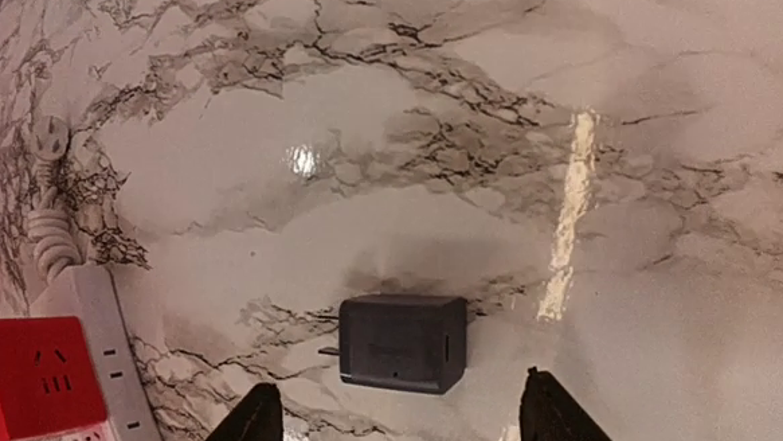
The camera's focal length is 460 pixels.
> If this image were mirrored left-to-right, would the red cube socket then be to the right or left of the dark grey charger plug?
right
> Between saying the red cube socket is on the photo's right and saying it is on the photo's left, which is accurate, the second or the first?
the second
